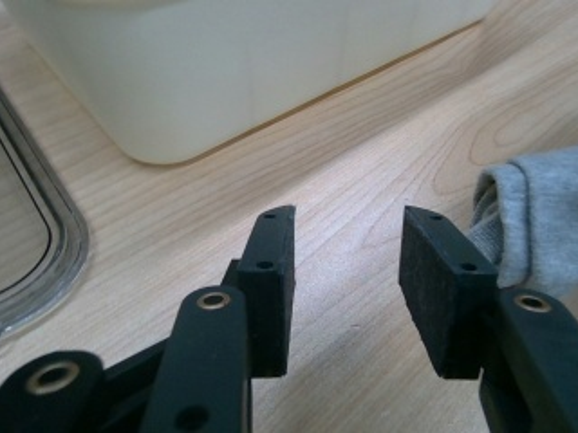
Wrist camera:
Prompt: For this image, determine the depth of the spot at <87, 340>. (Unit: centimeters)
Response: 12.9 cm

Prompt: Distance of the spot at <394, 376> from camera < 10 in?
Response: yes

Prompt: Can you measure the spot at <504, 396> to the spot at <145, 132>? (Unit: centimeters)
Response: 15.1 cm

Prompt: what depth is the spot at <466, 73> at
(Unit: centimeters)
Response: 23.6 cm

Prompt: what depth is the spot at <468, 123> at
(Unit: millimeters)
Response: 203 mm

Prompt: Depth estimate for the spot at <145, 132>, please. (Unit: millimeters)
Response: 162 mm

